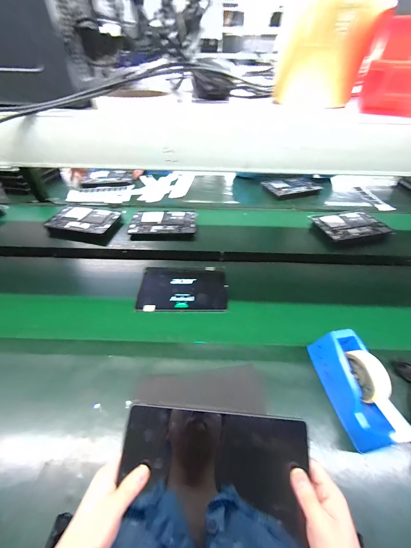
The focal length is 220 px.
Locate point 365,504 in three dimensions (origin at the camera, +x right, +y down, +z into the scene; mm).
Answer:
(265, 382, 367)

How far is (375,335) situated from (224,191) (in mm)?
911

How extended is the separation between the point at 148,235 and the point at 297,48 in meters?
0.72

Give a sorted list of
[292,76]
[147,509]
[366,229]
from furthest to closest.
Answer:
[366,229] > [147,509] > [292,76]

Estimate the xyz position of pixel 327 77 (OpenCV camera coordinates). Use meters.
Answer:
(0.131, -0.211, 0.238)

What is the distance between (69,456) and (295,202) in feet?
3.92

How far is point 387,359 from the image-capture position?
509 mm

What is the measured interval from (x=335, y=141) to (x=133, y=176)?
113.0cm

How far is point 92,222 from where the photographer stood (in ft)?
2.84

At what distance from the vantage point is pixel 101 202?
1.06 metres

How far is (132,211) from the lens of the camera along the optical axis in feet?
3.08

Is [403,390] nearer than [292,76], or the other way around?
[292,76]

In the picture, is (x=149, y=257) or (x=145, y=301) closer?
(x=145, y=301)

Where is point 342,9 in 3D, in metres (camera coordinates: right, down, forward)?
(0.129, -0.248, 0.208)

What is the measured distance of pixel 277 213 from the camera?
3.187 feet

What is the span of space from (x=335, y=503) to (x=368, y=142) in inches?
16.92

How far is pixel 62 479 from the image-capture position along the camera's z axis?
1.245 feet

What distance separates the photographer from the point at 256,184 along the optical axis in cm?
120.0

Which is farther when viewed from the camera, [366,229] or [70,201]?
[70,201]

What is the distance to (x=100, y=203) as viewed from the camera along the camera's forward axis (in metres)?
1.05

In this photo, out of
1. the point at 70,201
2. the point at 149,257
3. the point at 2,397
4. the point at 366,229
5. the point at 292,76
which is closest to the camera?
the point at 292,76

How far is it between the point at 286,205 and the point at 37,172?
1203 mm

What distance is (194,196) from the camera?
1093 mm
